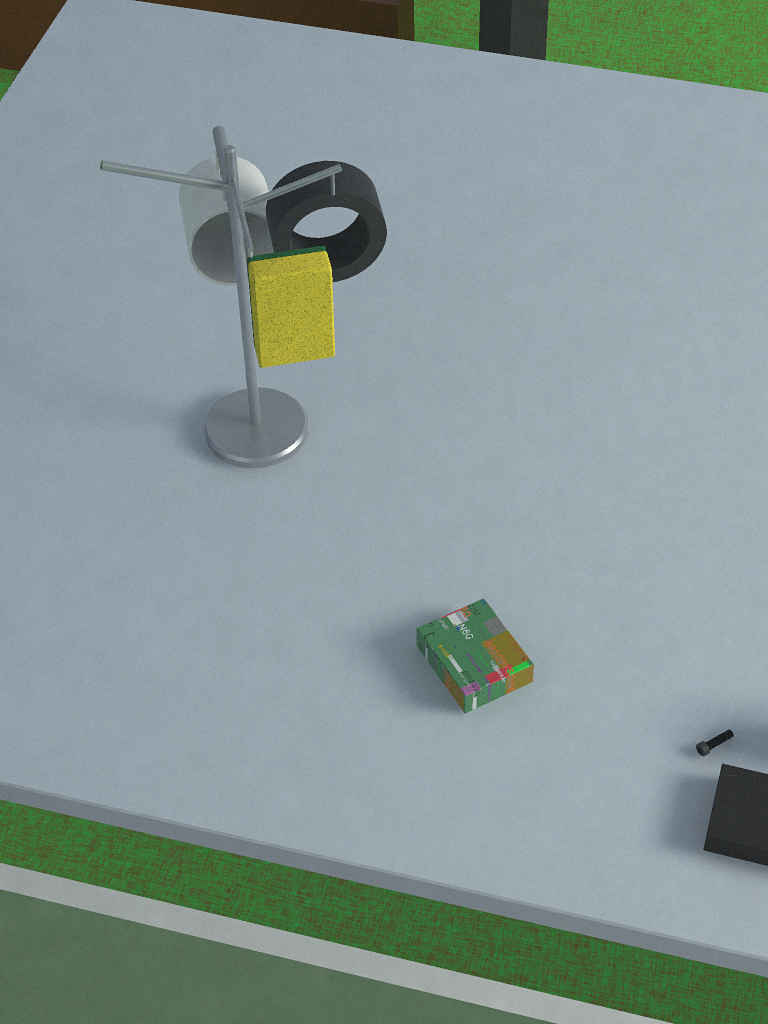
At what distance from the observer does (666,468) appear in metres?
1.909

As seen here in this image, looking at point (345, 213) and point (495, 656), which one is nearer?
point (495, 656)

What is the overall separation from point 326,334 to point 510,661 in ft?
1.102

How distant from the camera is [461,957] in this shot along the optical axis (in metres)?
2.600

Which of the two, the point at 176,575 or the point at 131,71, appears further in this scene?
the point at 131,71

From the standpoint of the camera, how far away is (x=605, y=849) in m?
1.620

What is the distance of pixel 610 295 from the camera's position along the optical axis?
2.079m

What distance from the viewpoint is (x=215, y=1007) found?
4.618 ft

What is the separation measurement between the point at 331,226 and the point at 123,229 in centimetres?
23.6

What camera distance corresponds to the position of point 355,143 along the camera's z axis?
2.262m

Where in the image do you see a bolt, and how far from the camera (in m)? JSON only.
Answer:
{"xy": [714, 742], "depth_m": 1.679}

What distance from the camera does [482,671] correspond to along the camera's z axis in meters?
1.711

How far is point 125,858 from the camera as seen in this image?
2711 mm

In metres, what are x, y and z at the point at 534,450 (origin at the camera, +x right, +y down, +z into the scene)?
(0.152, -0.062, 1.928)

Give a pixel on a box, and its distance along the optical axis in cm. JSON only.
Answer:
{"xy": [474, 655], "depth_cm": 172.3}

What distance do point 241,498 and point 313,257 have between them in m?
0.344

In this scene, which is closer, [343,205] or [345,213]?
[343,205]

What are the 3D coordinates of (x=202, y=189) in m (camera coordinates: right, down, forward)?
(-0.175, -0.310, 1.839)

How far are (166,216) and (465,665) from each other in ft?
2.418
